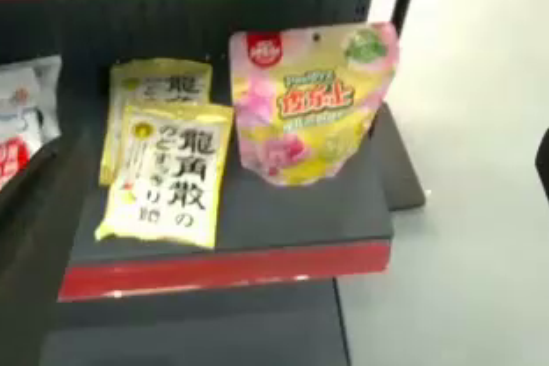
Approaching the yellow packet at (x=168, y=176) to sweep it over to the pink-green pouch: come at it from the left or right, in camera terms?
Left.

If the yellow packet at (x=168, y=176) is towed to the right on screen, is it being pulled toward the pink-green pouch?
Yes.

Starting a slow upward pan at the bottom of the picture, which would a viewer see before the other: the pink-green pouch or the yellow packet at (x=168, y=176)?
The yellow packet.

With y measured upward from the image's bottom edge, is the y of the pink-green pouch greater than the y of the yellow packet at (x=168, y=176)?
Yes.

